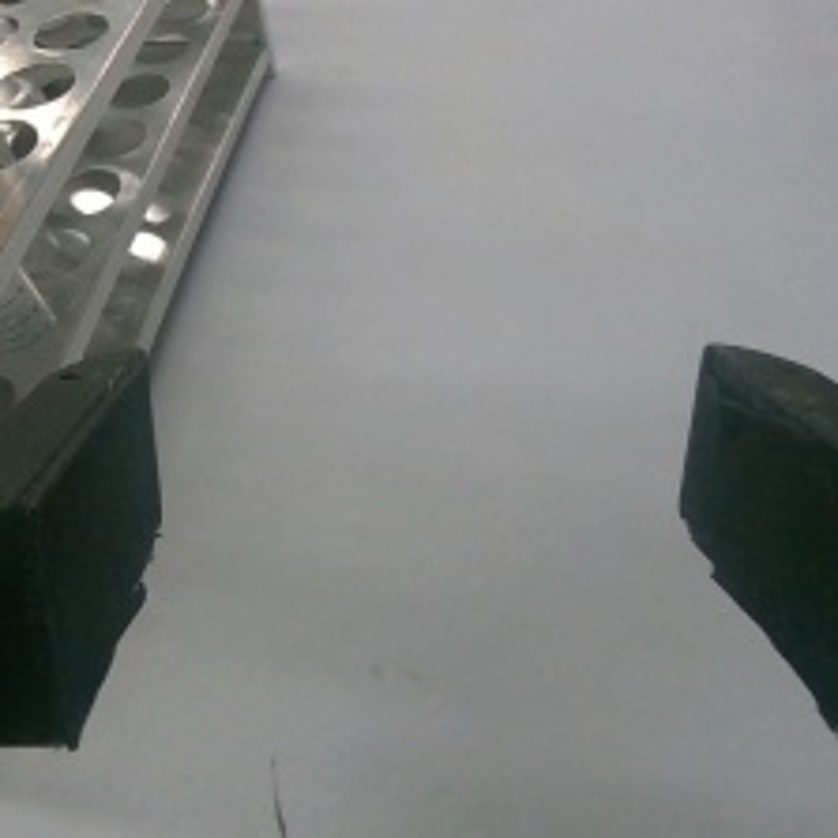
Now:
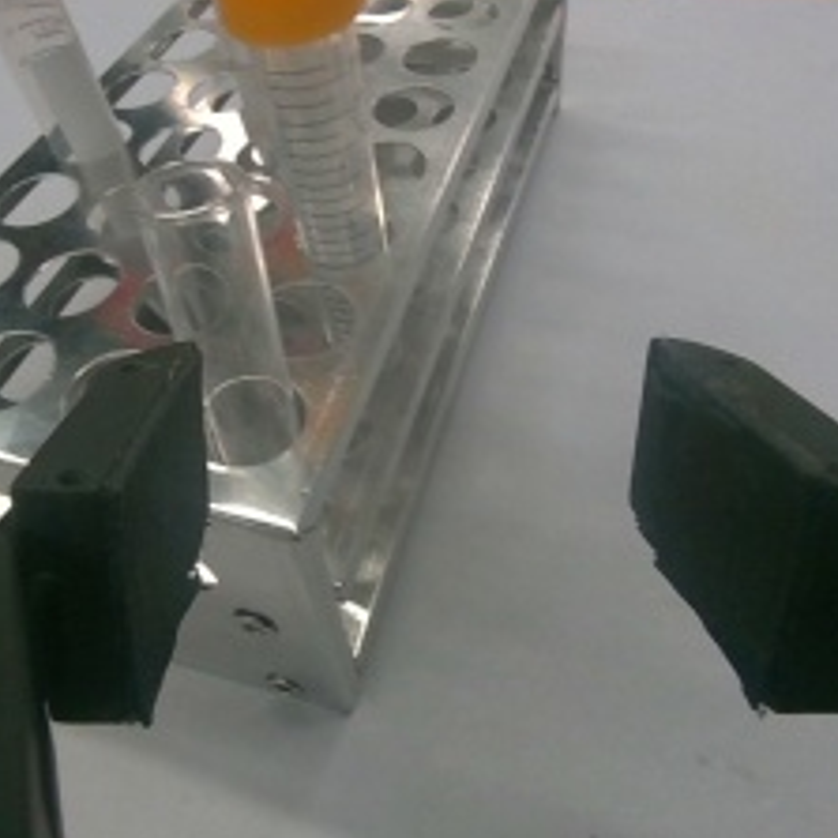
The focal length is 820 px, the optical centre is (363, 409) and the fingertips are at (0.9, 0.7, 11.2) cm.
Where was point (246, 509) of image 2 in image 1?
out of view
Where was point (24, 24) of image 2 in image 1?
out of view
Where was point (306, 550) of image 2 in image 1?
out of view
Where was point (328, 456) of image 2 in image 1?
out of view
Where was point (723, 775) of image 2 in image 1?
[393, 681]
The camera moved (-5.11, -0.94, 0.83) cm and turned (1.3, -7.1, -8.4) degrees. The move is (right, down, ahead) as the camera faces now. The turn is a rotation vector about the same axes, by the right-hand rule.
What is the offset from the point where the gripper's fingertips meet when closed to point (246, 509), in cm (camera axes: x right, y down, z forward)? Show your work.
Same point in image 1: out of view, so can't triangulate
Depth by eye ≈ 12.0 cm
Right of the camera = (x - centre x) · depth / focal length = (246 - 363) · 12.0 / 820 = -1.7 cm
Down from the camera = (y - centre y) · depth / focal length = (509 - 409) · 12.0 / 820 = 1.5 cm
Offset = (right, down, depth) - fingertips = (-1.7, 1.5, 12.0) - (0.9, 0.7, 11.2) = (-2.6, 0.8, 0.8) cm
Between the fingers? maybe
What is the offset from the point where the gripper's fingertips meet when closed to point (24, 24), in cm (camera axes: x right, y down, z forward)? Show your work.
Same point in image 1: out of view, so can't triangulate
Depth by eye ≈ 16.1 cm
Right of the camera = (x - centre x) · depth / focal length = (24 - 363) · 16.1 / 820 = -6.7 cm
Down from the camera = (y - centre y) · depth / focal length = (24 - 409) · 16.1 / 820 = -7.6 cm
Offset = (right, down, depth) - fingertips = (-6.7, -7.6, 16.1) - (0.9, 0.7, 11.2) = (-7.6, -8.3, 4.9) cm
Between the fingers? no
